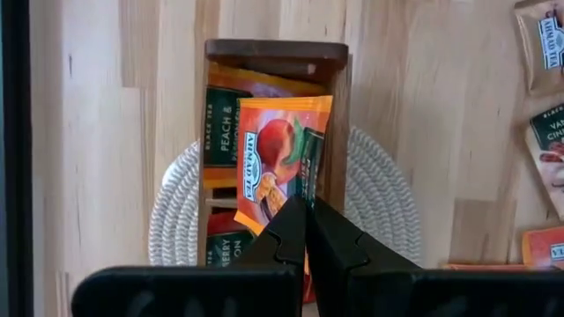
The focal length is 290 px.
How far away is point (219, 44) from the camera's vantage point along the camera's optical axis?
13.4 cm

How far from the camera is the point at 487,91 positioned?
0.199 meters

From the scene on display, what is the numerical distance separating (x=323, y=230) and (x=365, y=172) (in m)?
0.132

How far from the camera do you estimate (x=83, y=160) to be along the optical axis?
214 millimetres

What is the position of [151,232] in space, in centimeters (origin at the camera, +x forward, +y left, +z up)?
(21.0, 9.8, -5.4)

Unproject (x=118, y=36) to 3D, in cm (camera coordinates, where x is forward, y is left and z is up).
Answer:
(20.7, 12.1, 9.1)

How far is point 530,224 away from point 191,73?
26.9 centimetres

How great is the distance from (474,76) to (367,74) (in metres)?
0.075

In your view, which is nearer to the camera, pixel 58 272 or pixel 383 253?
pixel 383 253

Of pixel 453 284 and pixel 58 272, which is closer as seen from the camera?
pixel 453 284

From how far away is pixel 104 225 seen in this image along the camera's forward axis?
8.55 inches

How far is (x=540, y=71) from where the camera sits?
7.72 inches

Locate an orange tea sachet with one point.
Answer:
(282,145)

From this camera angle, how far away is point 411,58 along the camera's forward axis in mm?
200

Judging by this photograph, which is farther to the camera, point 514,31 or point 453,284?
point 514,31

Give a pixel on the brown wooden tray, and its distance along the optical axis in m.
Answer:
(269, 51), 0.132 m

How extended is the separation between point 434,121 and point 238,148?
144 millimetres

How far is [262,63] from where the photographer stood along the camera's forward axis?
0.142m

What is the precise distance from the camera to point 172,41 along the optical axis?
20.5 centimetres

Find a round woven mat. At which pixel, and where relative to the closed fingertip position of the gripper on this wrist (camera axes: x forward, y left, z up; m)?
(383, 198), offset (0.092, -0.061, -0.008)
